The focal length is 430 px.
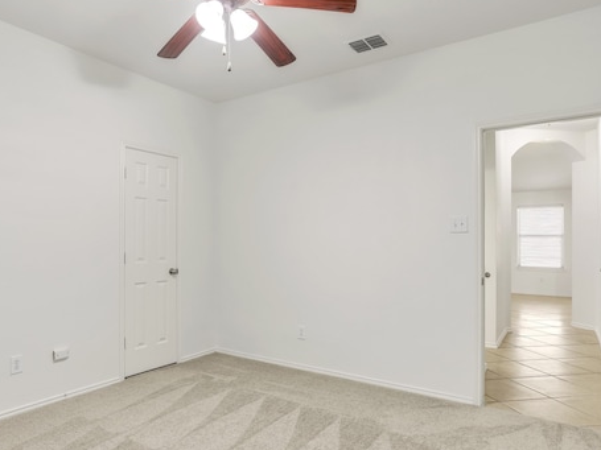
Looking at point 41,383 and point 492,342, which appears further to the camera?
point 492,342

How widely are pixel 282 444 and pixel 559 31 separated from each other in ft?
10.8

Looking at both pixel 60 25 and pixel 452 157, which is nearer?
pixel 60 25

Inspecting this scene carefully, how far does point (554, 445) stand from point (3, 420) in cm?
354

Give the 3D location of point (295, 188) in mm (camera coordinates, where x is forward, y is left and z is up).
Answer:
(4262, 65, 364)

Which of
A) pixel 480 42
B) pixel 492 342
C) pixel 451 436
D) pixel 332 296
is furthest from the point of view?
pixel 492 342

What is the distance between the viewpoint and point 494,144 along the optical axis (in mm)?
5238

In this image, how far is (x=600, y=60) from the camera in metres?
3.05

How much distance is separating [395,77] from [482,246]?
5.11 ft

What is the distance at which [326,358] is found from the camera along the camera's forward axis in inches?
158

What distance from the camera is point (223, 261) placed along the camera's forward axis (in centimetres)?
470

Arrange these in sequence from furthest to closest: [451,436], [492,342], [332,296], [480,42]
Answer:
[492,342], [332,296], [480,42], [451,436]

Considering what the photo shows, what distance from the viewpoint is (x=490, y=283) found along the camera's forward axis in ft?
16.7

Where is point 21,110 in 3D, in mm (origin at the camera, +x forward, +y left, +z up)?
(2947, 2037, 841)

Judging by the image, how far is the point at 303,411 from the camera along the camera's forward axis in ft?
10.1

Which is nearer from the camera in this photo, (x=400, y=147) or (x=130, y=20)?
(x=130, y=20)

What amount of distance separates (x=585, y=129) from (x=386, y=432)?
5396 mm

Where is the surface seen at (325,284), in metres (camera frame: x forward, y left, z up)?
(4.06, -0.22, -0.56)

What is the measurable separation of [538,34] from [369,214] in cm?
174

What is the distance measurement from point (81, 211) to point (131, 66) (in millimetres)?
1367

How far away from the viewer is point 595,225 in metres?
6.13

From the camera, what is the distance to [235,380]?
3.70 meters

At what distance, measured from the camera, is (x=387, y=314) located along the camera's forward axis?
3723 mm
